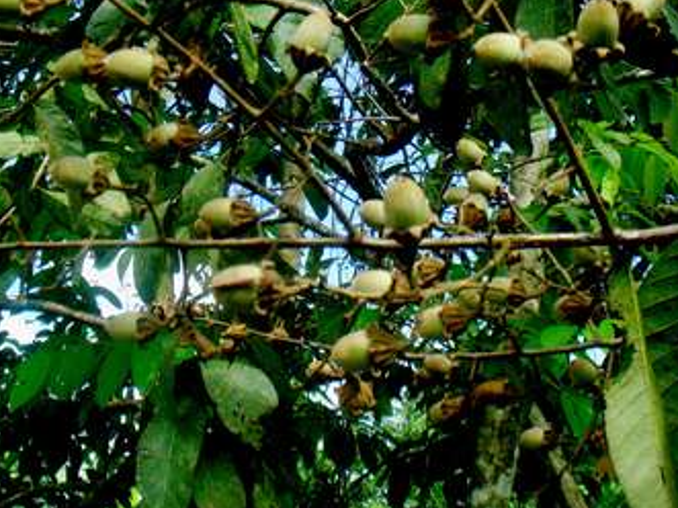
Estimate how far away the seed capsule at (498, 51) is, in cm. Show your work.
Endpoints: (472, 49), (523, 49)
Actual span ≈ 4.4 cm
Apparent span = 523 − 472 = 51 px
Focal length ≈ 870 px
Distance = focal length × actual span / apparent span = 870 × 4.4 / 51 = 75.1 cm
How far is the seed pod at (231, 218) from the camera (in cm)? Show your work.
Endpoints: (197, 215), (258, 215)
Actual span ≈ 6.0 cm
Apparent span = 258 − 197 = 61 px
Distance = focal length × actual span / apparent span = 870 × 6.0 / 61 = 85.6 cm
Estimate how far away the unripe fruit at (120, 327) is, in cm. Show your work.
Endpoints: (102, 325), (140, 325)
Actual span ≈ 4.0 cm
Apparent span = 140 − 102 = 38 px
Distance = focal length × actual span / apparent span = 870 × 4.0 / 38 = 91.6 cm
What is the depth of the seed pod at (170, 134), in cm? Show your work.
Endpoints: (145, 137), (201, 137)
Actual span ≈ 5.6 cm
Apparent span = 201 − 145 = 56 px
Distance = focal length × actual span / apparent span = 870 × 5.6 / 56 = 87.0 cm
